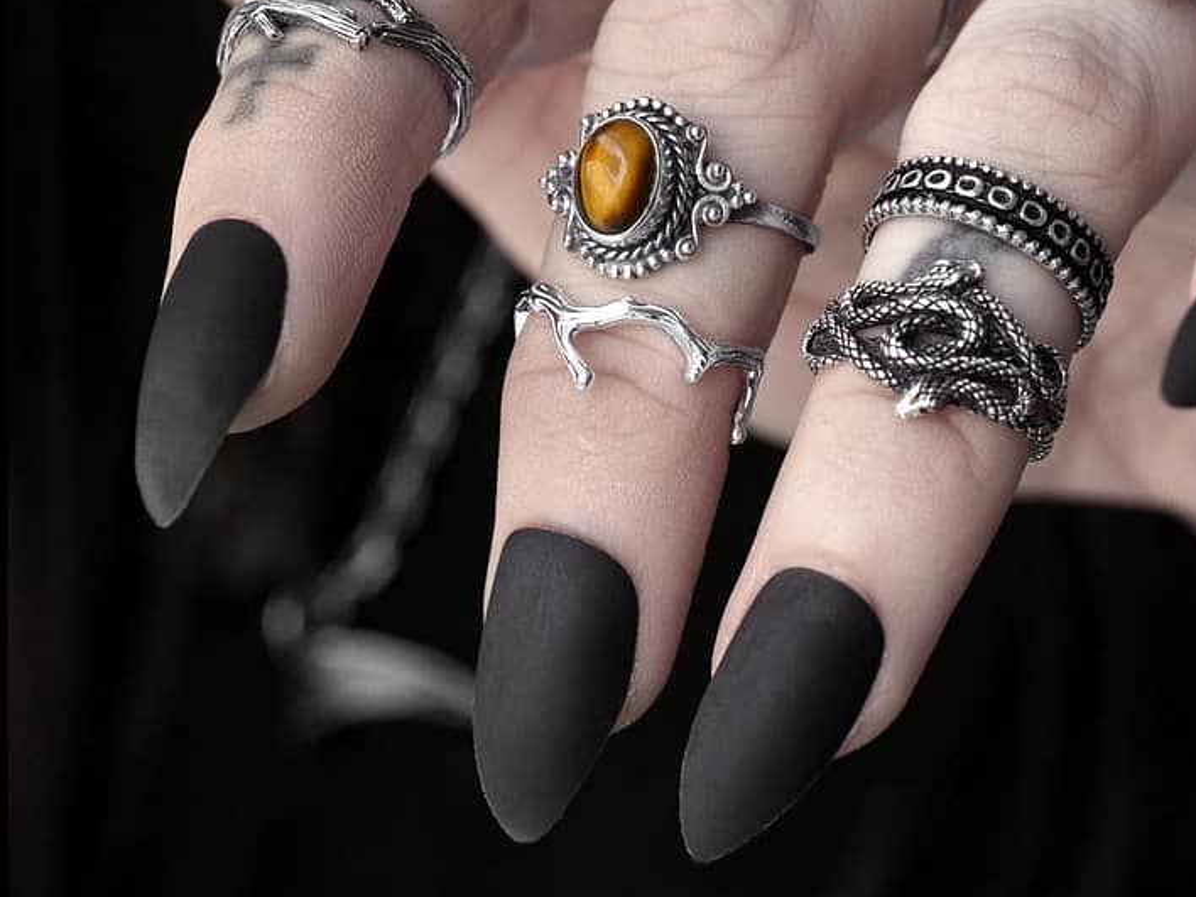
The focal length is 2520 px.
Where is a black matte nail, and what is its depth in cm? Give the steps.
Pixel: (203, 357)
Edges: (152, 517), (249, 223)
Size in the image = √((249 − 152)² + (517 − 223)²) = 310 px
Physical size ≈ 2.1 cm
Distance = focal length × physical size / size in the image = 2520 × 2.1 / 310 = 17.1 cm
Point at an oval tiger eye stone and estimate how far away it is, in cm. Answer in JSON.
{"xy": [614, 176], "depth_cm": 18.0}
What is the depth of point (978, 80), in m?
0.187
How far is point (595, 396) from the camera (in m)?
0.177
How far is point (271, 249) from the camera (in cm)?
17.1
